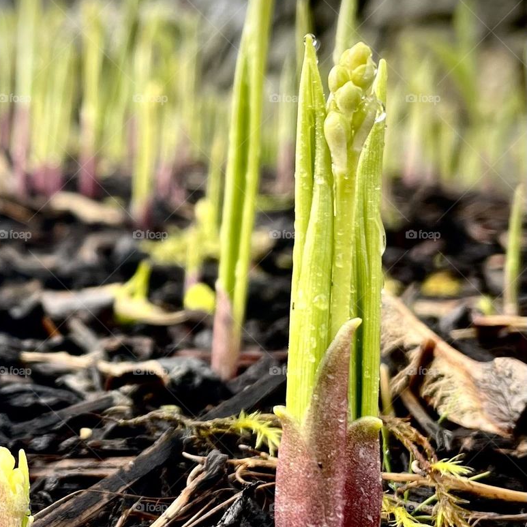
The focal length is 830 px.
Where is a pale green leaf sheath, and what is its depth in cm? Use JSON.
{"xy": [311, 241], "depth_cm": 11.9}
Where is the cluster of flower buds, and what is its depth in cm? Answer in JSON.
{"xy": [350, 106], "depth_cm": 11.3}
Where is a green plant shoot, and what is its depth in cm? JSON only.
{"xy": [327, 391], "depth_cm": 11.8}
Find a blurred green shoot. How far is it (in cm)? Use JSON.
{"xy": [24, 54], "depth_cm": 42.1}
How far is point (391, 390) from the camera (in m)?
0.18
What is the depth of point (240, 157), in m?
0.20
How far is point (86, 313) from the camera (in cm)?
27.5
